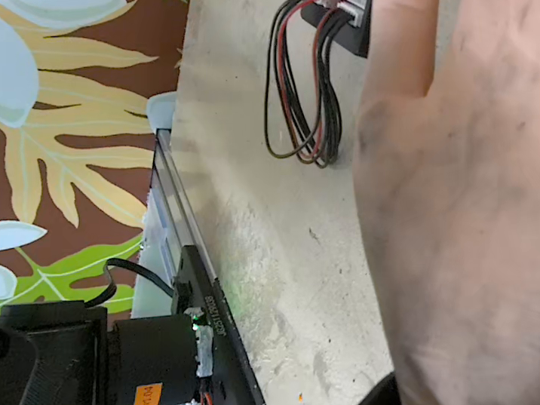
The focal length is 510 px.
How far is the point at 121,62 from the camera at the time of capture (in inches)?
24.97

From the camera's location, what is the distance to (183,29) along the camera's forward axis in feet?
2.075

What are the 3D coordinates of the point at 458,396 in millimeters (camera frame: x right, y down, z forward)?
(37, 37, 96)

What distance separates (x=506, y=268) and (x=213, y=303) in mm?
366

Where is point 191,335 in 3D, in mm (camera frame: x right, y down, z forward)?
(-52, 95, 428)

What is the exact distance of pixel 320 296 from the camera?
0.909 ft

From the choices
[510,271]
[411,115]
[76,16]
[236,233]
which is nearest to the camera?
[510,271]

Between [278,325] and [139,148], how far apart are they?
1.335 ft

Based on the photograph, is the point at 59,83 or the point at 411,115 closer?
the point at 411,115

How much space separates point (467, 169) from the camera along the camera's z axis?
0.101 meters

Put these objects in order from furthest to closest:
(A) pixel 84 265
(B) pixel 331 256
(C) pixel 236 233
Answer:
(A) pixel 84 265 → (C) pixel 236 233 → (B) pixel 331 256

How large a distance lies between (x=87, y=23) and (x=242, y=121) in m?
0.280

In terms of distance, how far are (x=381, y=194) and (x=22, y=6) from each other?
21.85 inches

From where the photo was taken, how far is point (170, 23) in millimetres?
625

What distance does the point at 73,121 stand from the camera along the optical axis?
651mm

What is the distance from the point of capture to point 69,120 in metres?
0.650

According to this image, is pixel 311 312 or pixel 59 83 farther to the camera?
pixel 59 83

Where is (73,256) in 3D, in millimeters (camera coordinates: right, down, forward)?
(-217, 62, 728)

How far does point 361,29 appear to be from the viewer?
0.210 m

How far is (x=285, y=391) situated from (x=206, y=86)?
280 mm

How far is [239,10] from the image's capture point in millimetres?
416

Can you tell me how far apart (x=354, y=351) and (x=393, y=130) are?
148 millimetres

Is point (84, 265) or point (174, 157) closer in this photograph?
point (174, 157)
